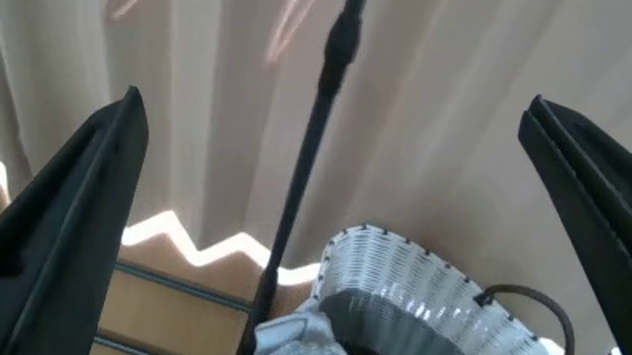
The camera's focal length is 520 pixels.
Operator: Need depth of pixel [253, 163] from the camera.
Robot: approx. 102.7 centimetres
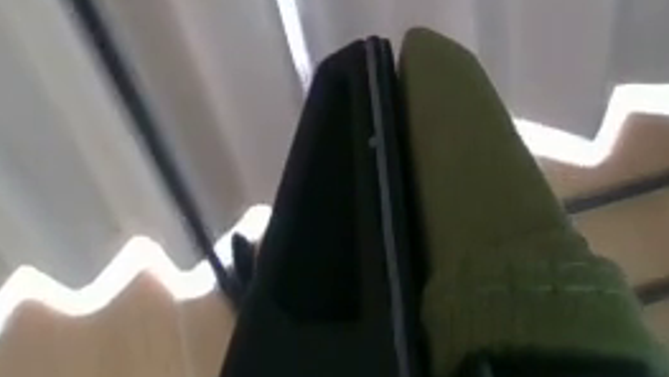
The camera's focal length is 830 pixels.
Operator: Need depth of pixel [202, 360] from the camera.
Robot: approx. 121.9 centimetres
